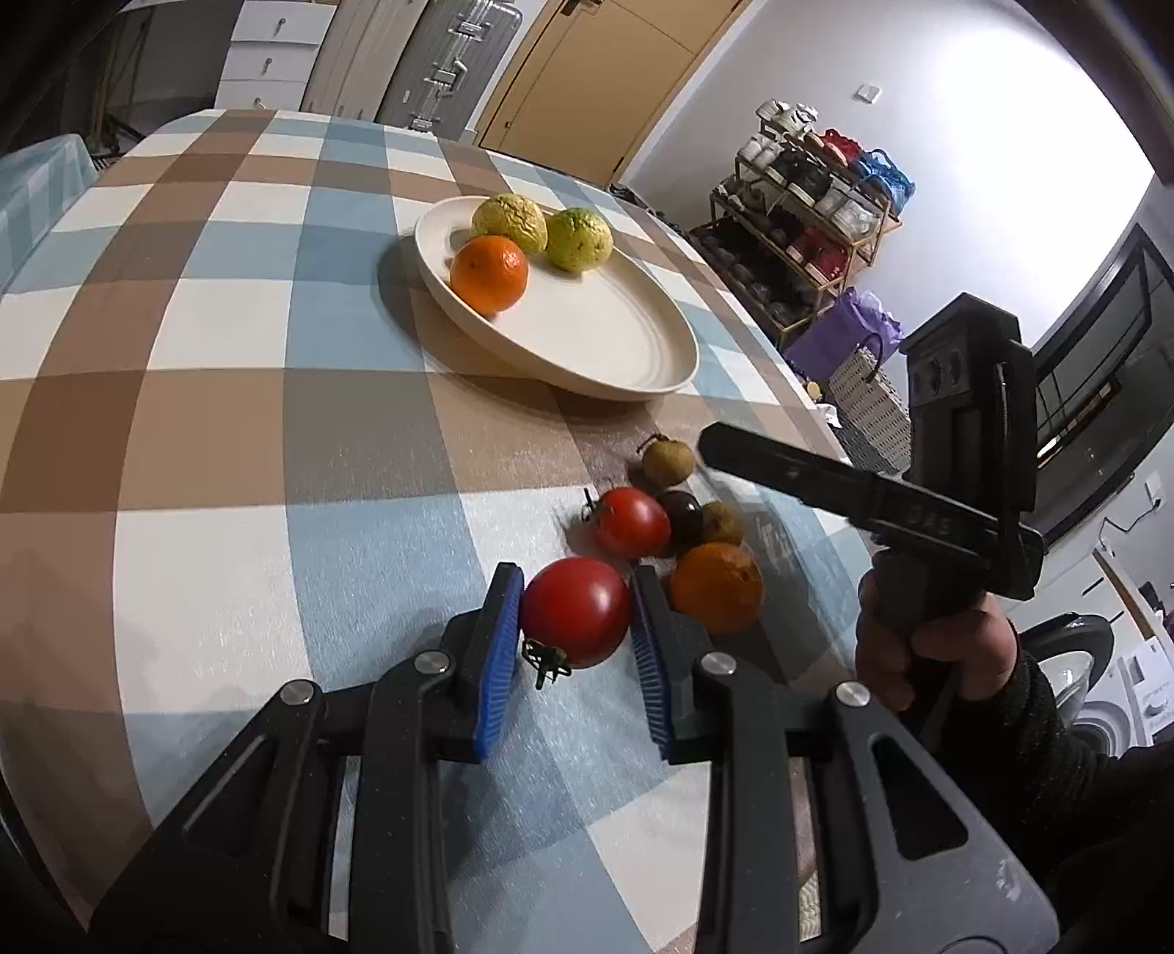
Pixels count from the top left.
<question>Which of the dark plum or the red tomato located at 577,611 would a ball rolled straight from the camera at constant speed hit first, if aimed at each in turn?</question>
<answer>The red tomato.</answer>
<question>For which would a laser rangefinder at the camera measure a shorter light flight time: the orange located at 716,588 or the red tomato located at 577,611?</question>
<answer>The red tomato.</answer>
